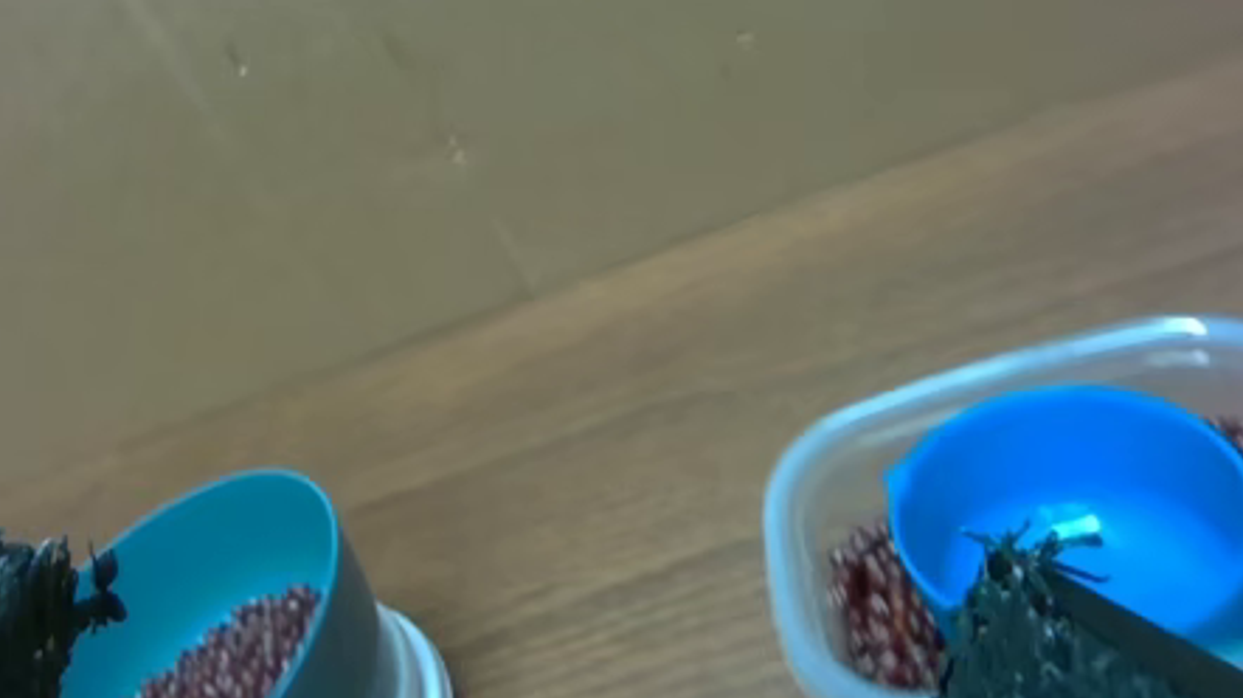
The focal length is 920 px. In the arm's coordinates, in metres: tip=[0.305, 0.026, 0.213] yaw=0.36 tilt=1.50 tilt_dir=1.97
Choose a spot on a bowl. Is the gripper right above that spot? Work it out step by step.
Bowl: at (1224, 367)
Going straight down, the gripper lands: below the picture
Error right in the picture ≈ 0.148 m
Error up in the picture ≈ 0.151 m
Picture right, in the arm's axes = (cos(yaw), sin(yaw)) = (cos(0.36), sin(0.36)) = (0.936, 0.352)
Picture up, in the arm's axes = (-sin(yaw), cos(yaw)) = (-0.352, 0.936)
Move = error right × picture right + error up × picture up = 0.148 × (0.936, 0.352) + 0.151 × (-0.352, 0.936) = (0.085, 0.193) m
Goal = tip + move = (0.305, 0.026) + (0.085, 0.193) = (0.390, 0.219) m
Length of the move = √(0.085² + 0.193²) = 0.211 m
Lined up (within 0.02 m)? 0.211 ≥ 0.02, so no
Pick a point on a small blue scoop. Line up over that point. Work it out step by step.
Small blue scoop: at (1092, 465)
Going straight down, the gripper lands: below the picture
Error right in the picture ≈ 0.104 m
Error up in the picture ≈ 0.143 m
Picture right, in the arm's axes = (cos(yaw), sin(yaw)) = (cos(0.36), sin(0.36)) = (0.936, 0.352)
Picture up, in the arm's axes = (-sin(yaw), cos(yaw)) = (-0.352, 0.936)
Move = error right × picture right + error up × picture up = 0.104 × (0.936, 0.352) + 0.143 × (-0.352, 0.936) = (0.047, 0.170) m
Goal = tip + move = (0.305, 0.026) + (0.047, 0.170) = (0.352, 0.196) m
Length of the move = √(0.047² + 0.170²) = 0.176 m
Lined up to begin with (within 0.02 m)? 0.176 ≥ 0.02, so no
